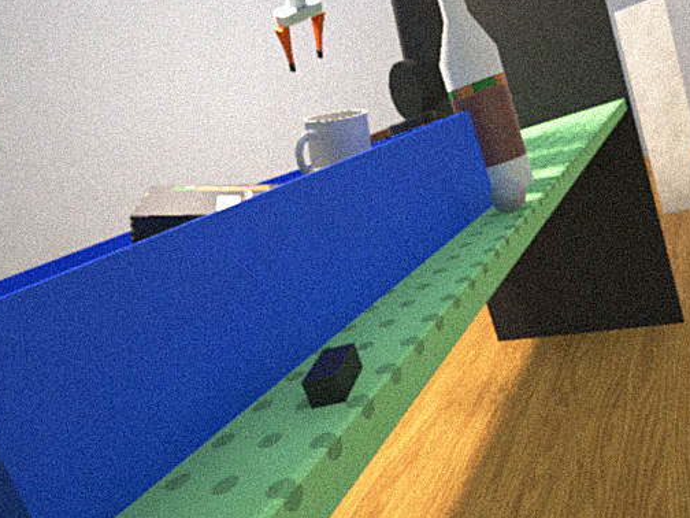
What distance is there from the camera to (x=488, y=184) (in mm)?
712

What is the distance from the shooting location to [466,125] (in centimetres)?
68.8

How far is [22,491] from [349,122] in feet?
1.70

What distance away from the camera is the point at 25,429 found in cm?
26.1

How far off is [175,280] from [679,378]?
1.37 metres

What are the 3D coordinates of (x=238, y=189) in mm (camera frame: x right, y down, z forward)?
(-125, -82, 680)

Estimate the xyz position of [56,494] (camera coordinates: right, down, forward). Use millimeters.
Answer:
(-133, 108, 267)

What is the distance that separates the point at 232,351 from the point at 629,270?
1520mm

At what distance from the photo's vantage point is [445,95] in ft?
3.16

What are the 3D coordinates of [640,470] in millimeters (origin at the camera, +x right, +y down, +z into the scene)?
(571, 408, 1101)

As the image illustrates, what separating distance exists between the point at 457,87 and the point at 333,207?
0.37 m

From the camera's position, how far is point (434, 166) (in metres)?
0.61

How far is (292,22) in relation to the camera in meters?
1.32

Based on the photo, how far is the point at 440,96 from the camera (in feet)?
3.15

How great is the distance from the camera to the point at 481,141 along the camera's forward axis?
74.9 cm

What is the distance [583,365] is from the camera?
61.11 inches
